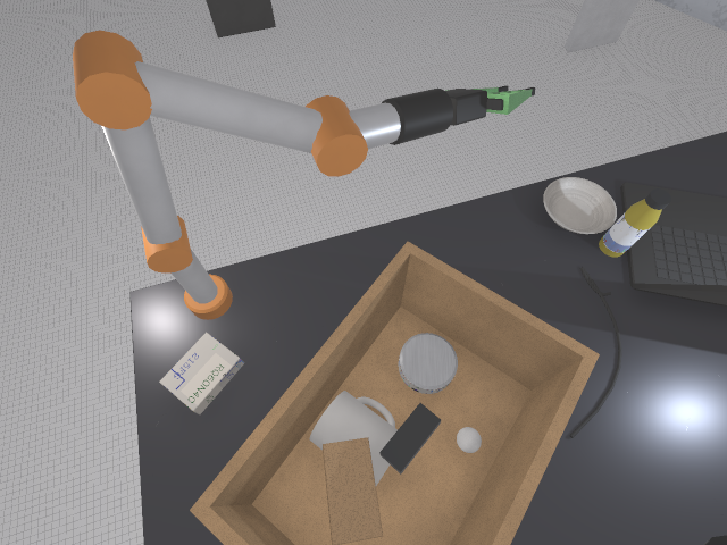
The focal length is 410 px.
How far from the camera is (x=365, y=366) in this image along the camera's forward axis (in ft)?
2.065

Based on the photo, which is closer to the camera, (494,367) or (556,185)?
(494,367)

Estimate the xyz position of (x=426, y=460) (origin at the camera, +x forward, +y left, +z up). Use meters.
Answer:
(0.566, -0.087, -0.259)

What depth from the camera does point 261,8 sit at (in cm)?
233.9

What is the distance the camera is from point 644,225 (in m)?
0.641

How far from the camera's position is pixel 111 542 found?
121.4cm

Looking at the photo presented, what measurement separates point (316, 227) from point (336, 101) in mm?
1365

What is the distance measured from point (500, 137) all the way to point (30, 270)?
7.029 feet

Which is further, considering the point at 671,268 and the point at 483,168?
the point at 483,168

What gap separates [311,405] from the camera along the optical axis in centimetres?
52.7

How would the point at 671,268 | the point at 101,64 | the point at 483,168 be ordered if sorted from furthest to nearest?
the point at 483,168 → the point at 671,268 → the point at 101,64

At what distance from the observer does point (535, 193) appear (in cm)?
79.4

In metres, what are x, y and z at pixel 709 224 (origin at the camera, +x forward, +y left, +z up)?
(0.744, -0.626, 0.087)

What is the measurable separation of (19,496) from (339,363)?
1395mm

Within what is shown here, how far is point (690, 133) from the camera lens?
2017 millimetres

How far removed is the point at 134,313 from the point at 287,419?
0.373 m

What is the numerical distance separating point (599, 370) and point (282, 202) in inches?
57.68

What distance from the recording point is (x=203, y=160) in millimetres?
1941

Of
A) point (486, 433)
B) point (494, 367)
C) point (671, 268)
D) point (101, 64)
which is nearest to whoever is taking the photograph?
point (101, 64)

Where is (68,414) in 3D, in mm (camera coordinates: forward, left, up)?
(1388, 995, -481)

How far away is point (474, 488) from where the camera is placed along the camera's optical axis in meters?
0.549

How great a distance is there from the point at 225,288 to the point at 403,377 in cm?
31.3
